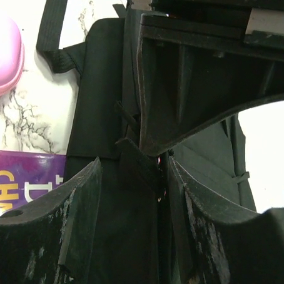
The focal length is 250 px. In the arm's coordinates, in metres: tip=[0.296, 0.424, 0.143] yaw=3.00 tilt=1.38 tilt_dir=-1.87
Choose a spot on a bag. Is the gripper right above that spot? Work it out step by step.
Bag: at (98, 96)
Going straight down, the gripper lands at: (56, 200)
Error right in the image: about 0.016 m
Error up in the image: about 0.107 m
Image right, in the arm's axes = (cos(yaw), sin(yaw)) = (cos(3.00), sin(3.00)) = (-0.990, 0.141)
Image up, in the arm's axes = (-sin(yaw), cos(yaw)) = (-0.141, -0.990)
Move = error right * image right + error up * image up = 0.016 * (-0.990, 0.141) + 0.107 * (-0.141, -0.990) = (-0.031, -0.104) m
Goal = tip + move = (0.296, 0.424) + (-0.031, -0.104) = (0.265, 0.320) m
Distance to move = sqrt((-0.031)^2 + (-0.104)^2) = 0.109 m
Lined up (within 0.02 m)? 0.109 >= 0.02, so no
